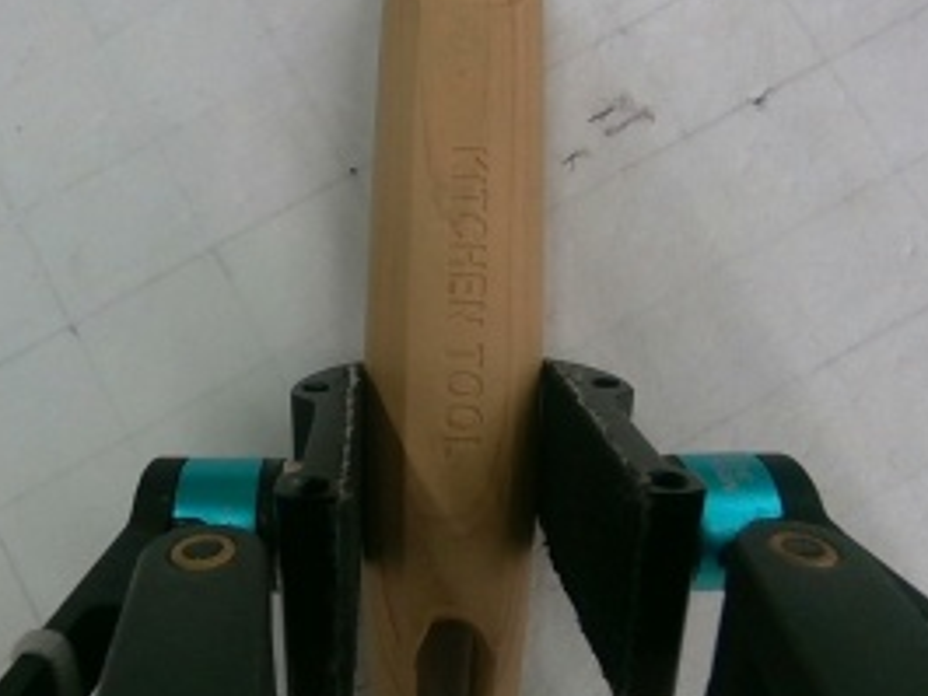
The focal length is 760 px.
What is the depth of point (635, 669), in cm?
6.8
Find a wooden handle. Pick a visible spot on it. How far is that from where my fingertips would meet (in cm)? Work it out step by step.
Where the fingertips would meet: at (433, 442), depth ~ 11.2 cm
Wooden handle: at (460, 197), depth ~ 8.5 cm
Ahead = object depth - fingertip depth = 8.5 - 11.2 = -2.7 cm
Right of the fingertips ~ 0.1 cm
Down from the fingertips ~ -2.9 cm
Straight-line distance = sqrt(ahead**2 + right**2 + down**2) = sqrt((-2.7)**2 + 0.1**2 + (-2.9)**2) = 4.0 cm
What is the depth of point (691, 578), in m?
0.065
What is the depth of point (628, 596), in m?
0.067
